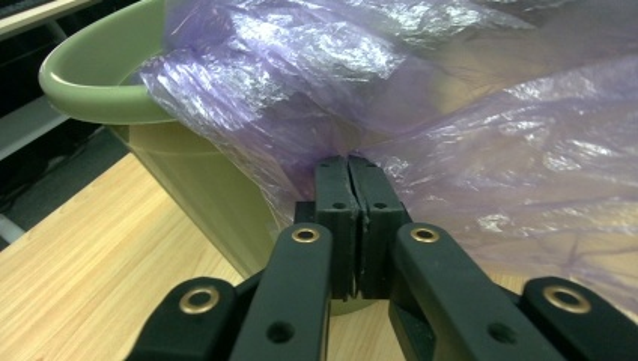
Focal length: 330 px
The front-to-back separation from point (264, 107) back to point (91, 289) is 203 mm.
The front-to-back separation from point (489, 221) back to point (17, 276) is 194 mm.
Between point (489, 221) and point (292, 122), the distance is 95 mm.
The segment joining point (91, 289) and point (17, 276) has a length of 102 mm.
